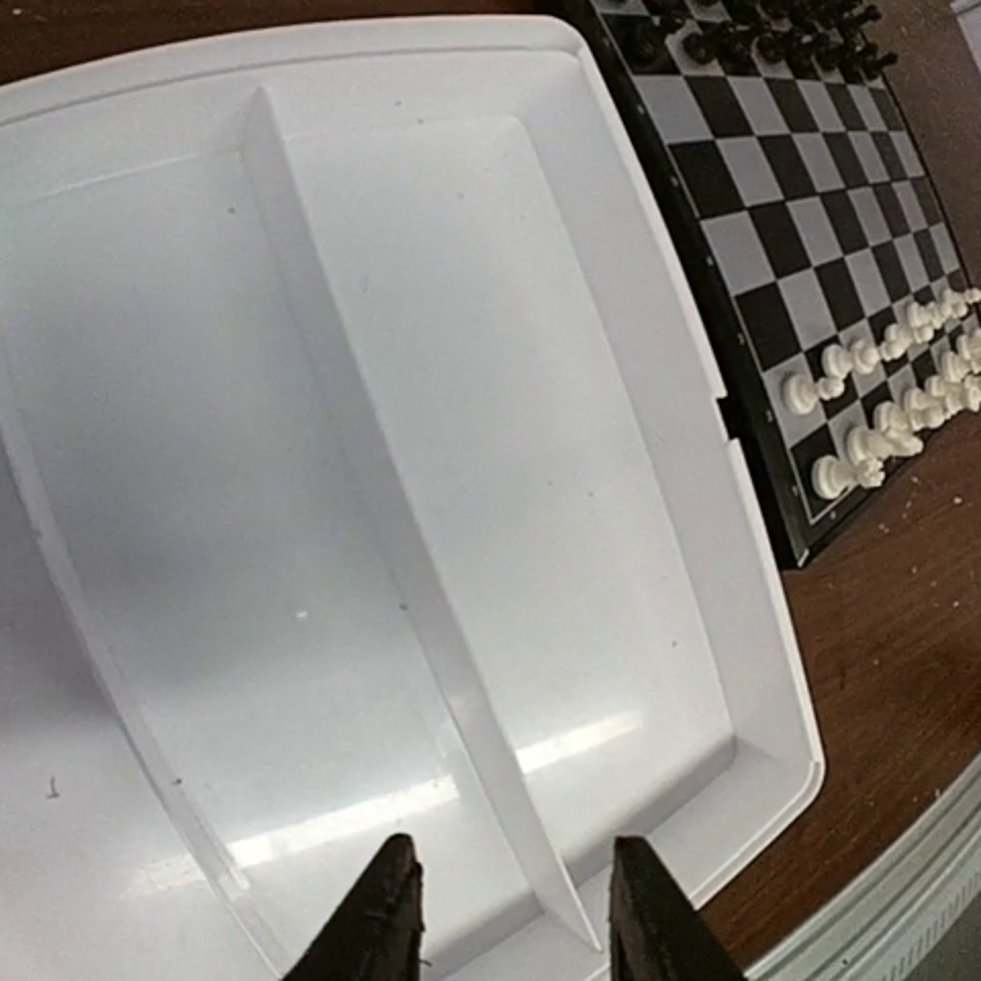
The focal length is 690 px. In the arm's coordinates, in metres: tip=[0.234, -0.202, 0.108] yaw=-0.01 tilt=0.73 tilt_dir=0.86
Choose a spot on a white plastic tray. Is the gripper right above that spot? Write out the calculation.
White plastic tray: pixel (299, 509)
Where the gripper would land: (341, 736)
Error right in the image: about -0.013 m
Error up in the image: about 0.062 m
Image right, in the arm's axes = (cos(yaw), sin(yaw)) = (cos(-0.01), sin(-0.01)) = (1.000, -0.010)
Image up, in the arm's axes = (-sin(yaw), cos(yaw)) = (0.010, 1.000)
Move = error right * image right + error up * image up = -0.013 * (1.000, -0.010) + 0.062 * (0.010, 1.000) = (-0.012, 0.062) m
Goal = tip + move = (0.234, -0.202) + (-0.012, 0.062) = (0.222, -0.140) m
Length of the move = sqrt((-0.012)^2 + 0.062^2) = 0.063 m
Lined up (within 0.02 m)? 0.063 >= 0.02, so no
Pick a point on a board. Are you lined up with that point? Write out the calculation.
Board: pixel (793, 189)
Where the gripper would land: (341, 736)
Error right in the image: about 0.188 m
Error up in the image: about 0.219 m
Image right, in the arm's axes = (cos(yaw), sin(yaw)) = (cos(-0.01), sin(-0.01)) = (1.000, -0.010)
Image up, in the arm's axes = (-sin(yaw), cos(yaw)) = (0.010, 1.000)
Move = error right * image right + error up * image up = 0.188 * (1.000, -0.010) + 0.219 * (0.010, 1.000) = (0.190, 0.217) m
Goal = tip + move = (0.234, -0.202) + (0.190, 0.217) = (0.424, 0.015) m
Length of the move = sqrt(0.190^2 + 0.217^2) = 0.288 m
Lined up (within 0.02 m)? 0.288 >= 0.02, so no
